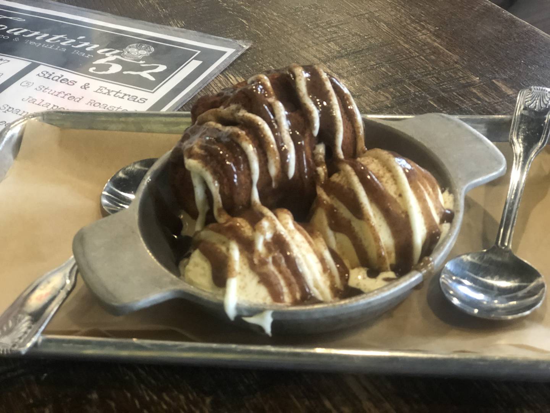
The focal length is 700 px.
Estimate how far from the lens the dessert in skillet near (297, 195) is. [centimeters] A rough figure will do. Approximately 31 centimeters.
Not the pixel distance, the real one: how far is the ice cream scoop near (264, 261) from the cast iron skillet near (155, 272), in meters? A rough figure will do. Around 0.04 meters, point to point.
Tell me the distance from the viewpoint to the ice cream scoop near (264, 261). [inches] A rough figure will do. Somewhere near 11 inches.
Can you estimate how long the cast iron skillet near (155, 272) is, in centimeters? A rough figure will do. close to 18 centimeters
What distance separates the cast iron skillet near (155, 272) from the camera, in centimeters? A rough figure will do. Approximately 27 centimeters.
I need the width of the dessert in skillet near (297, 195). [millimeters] 117 millimeters or so.
